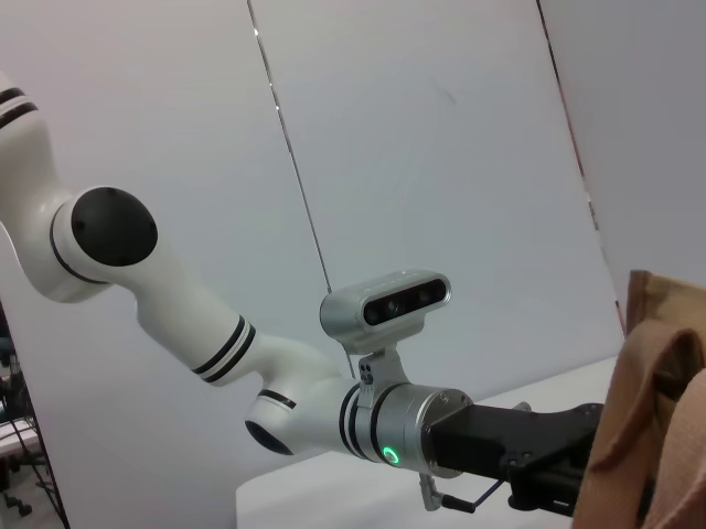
The surface at (68, 158) sits 87.8 centimeters from the camera.
Of the surface at (203, 239) and the surface at (341, 319), the camera is farther from the surface at (203, 239).
The surface at (367, 173) appears at a camera distance of 94.3 centimeters.
Comparing the surface at (318, 474) with the surface at (409, 285), the object at greater depth is the surface at (318, 474).
Along the camera's viewing axis, the surface at (591, 205) is 100.5 centimeters out.
The straight-line distance between the surface at (203, 239) and the surface at (68, 158) is 19.9 centimeters.
